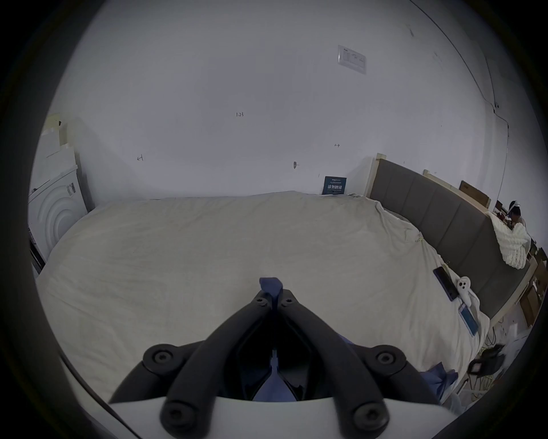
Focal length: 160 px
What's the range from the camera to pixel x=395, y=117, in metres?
0.835 metres
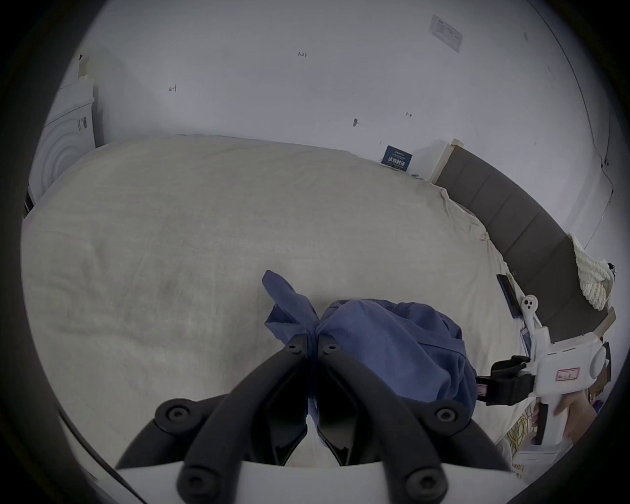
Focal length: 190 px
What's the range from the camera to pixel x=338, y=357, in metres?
0.078 metres
